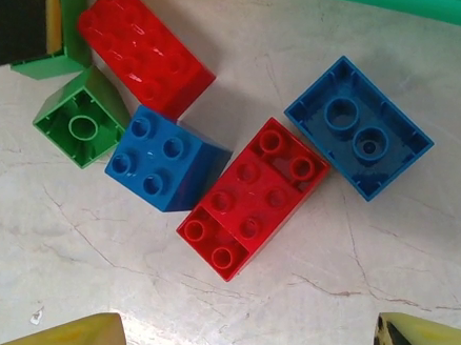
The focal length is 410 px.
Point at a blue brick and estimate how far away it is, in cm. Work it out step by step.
Location: (354, 124)
Edge pixels: (315, 83), (401, 173)
Apparent span = √((401 - 315)² + (173 - 83)²) = 124 px
True span ≈ 4.7 cm
Depth = focal length · true span / apparent span = 410 · 4.7 / 124 = 15.5 cm
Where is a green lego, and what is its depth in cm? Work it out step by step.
Location: (84, 117)
Edge pixels: (58, 145), (115, 88)
Apparent span = √((115 - 58)² + (145 - 88)²) = 81 px
True span ≈ 3.9 cm
Depth = focal length · true span / apparent span = 410 · 3.9 / 81 = 19.7 cm
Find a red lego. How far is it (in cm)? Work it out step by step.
Location: (276, 171)
Edge pixels: (203, 258), (302, 142)
Apparent span = √((302 - 203)² + (258 - 142)²) = 153 px
True span ≈ 6.3 cm
Depth = focal length · true span / apparent span = 410 · 6.3 / 153 = 16.9 cm
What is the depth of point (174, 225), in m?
0.199
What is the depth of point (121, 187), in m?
0.208
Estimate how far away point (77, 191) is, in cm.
21.4
